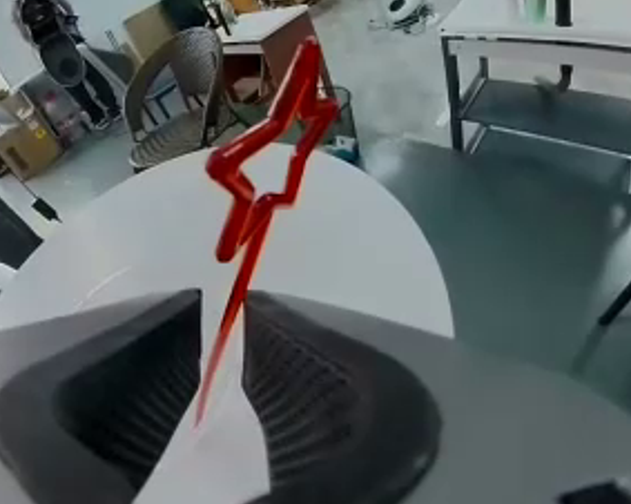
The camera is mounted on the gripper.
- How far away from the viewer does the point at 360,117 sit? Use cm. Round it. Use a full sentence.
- In this image, the depth of the point at 360,117 is roughly 205 centimetres.
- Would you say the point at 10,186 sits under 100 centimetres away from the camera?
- no
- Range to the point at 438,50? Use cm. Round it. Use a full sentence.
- Seen from the camera, the point at 438,50 lies at a depth of 228 centimetres.
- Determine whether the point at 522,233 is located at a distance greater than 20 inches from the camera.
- yes
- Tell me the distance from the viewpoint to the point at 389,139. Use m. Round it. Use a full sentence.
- From the viewpoint of this photo, the point at 389,139 is 1.40 metres away.
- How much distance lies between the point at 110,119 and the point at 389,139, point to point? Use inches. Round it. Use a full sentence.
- The straight-line distance between the point at 110,119 and the point at 389,139 is 104 inches.
